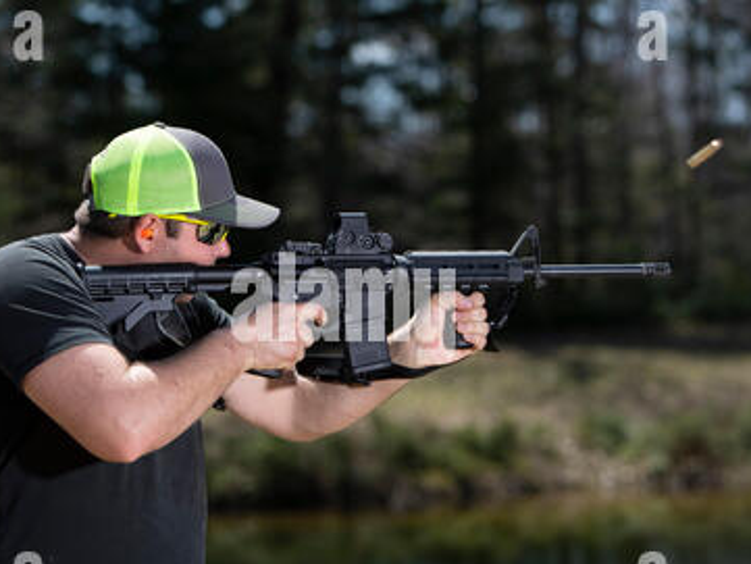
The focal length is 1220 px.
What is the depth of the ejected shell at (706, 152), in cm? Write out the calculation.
Endpoints: (687, 166), (722, 140)
Physical size ~ 13.0 cm
Size in the image = sqrt((722 - 687)**2 + (166 - 140)**2) = 44 px
Distance from the camera = focal length * physical size / size in the image = 1220 * 13.0 / 44 = 360.5 cm
